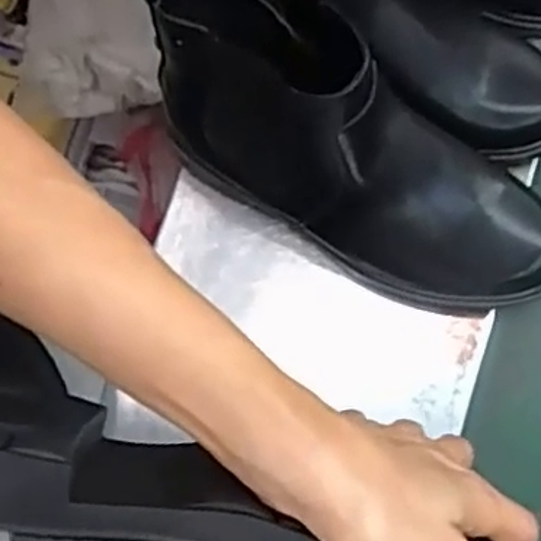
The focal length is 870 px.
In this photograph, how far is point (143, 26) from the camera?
1.006 meters

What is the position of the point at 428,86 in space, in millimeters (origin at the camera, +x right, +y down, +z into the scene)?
(97, -112, 532)

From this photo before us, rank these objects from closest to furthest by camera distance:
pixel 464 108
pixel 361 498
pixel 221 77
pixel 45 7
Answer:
pixel 361 498 < pixel 221 77 < pixel 464 108 < pixel 45 7

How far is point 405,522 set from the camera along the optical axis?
0.934ft

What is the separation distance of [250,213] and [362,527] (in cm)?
33.7

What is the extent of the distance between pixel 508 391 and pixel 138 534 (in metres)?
0.364

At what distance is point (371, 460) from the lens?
0.291 m

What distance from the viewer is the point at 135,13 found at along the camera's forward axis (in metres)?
1.003

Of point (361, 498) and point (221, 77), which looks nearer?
point (361, 498)

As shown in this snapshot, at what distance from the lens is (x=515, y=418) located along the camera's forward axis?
0.598 m

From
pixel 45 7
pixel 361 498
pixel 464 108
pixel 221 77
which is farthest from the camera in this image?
pixel 45 7

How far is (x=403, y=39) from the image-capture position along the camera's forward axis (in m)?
0.522

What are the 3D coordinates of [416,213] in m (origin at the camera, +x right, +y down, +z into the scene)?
(0.082, -0.032, 0.489)

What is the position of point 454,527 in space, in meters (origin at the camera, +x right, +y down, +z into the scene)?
(0.064, 0.089, 0.297)

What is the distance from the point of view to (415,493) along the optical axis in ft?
0.961

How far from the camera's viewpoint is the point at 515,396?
1.974 feet

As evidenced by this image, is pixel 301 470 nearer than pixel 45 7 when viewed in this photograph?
Yes

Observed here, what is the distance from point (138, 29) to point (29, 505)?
788 mm

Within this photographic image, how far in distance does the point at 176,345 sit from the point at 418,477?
0.311 feet

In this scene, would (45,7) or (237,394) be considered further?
(45,7)

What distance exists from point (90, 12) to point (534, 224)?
65.2 centimetres

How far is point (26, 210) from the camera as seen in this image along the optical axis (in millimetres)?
292

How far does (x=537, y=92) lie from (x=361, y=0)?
138 mm
